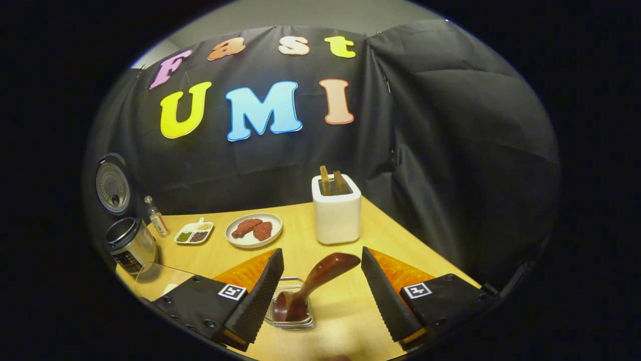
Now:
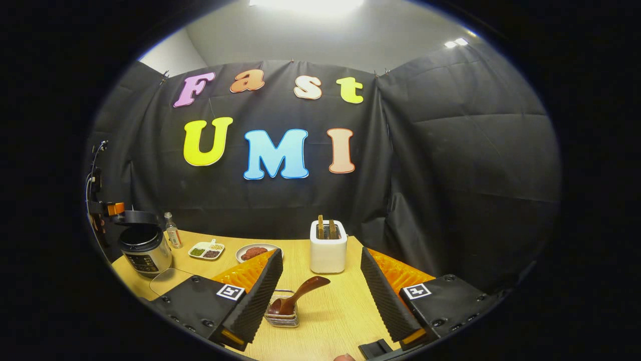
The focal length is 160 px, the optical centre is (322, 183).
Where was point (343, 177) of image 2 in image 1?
[342, 129]
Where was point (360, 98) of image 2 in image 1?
[353, 53]
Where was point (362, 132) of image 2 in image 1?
[357, 84]
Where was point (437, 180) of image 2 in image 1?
[448, 130]
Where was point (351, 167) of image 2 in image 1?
[350, 117]
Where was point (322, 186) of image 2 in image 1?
[319, 139]
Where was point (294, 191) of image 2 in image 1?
[288, 148]
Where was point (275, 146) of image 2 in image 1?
[261, 101]
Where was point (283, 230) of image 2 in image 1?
[279, 195]
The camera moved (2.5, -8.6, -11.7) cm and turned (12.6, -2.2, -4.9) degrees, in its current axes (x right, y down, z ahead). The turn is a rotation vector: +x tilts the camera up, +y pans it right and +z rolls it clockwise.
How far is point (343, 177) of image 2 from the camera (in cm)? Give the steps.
In image 1: (342, 129)
Lens distortion: too large to triangulate
Depth by eye ≈ 101.4 cm
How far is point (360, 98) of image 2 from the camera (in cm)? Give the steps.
In image 1: (353, 53)
Lens distortion: too large to triangulate
Depth by eye ≈ 105.3 cm
